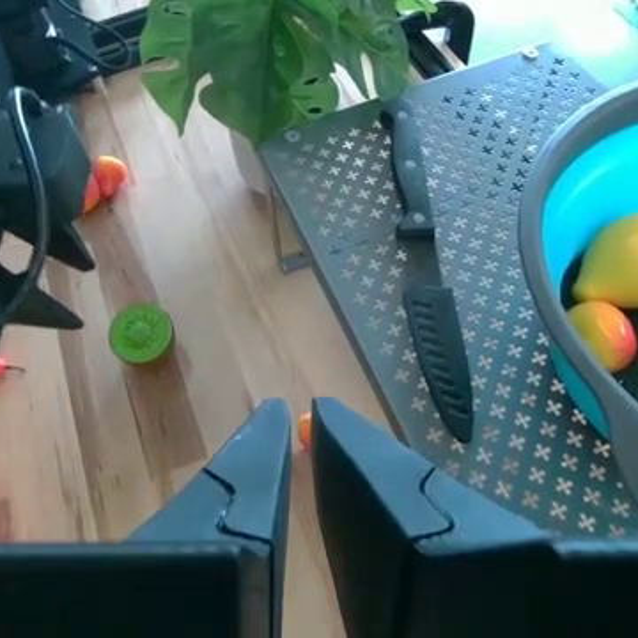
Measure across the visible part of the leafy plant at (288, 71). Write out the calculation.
Real size ≈ 17.0 cm
Edges: (147, 71), (406, 71)
Apparent size = 406 - 147 = 259 px
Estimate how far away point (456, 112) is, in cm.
35.6
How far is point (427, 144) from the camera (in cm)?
34.3
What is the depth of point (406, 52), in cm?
36.5
